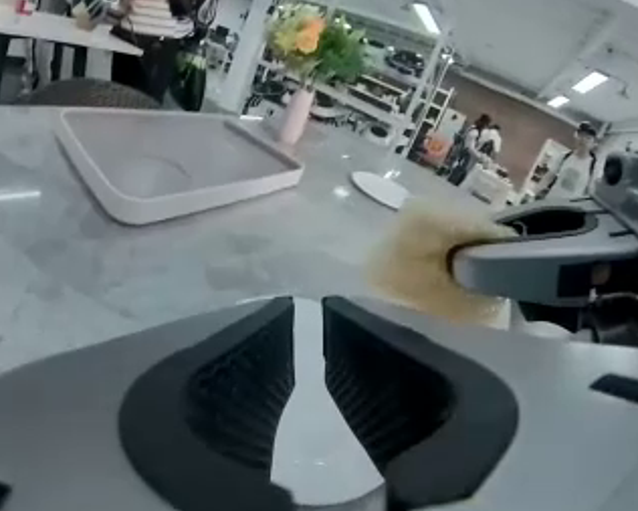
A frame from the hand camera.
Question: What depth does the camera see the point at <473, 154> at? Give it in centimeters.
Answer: ~347 cm

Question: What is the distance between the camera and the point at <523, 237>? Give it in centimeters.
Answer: ~15 cm

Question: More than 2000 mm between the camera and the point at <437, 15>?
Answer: Yep

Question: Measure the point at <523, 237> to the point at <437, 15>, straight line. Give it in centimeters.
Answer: ~480 cm

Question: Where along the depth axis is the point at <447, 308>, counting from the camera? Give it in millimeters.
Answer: ~185 mm

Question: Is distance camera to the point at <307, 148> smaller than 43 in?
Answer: Yep

